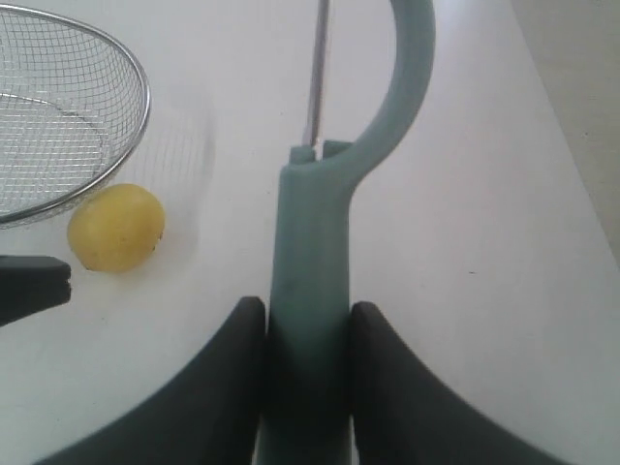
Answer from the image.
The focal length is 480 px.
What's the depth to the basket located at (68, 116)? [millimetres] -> 435
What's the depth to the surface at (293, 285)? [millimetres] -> 107
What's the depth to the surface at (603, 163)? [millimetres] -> 447
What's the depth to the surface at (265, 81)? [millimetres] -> 472
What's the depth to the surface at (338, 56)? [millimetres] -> 497
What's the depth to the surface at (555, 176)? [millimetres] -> 433
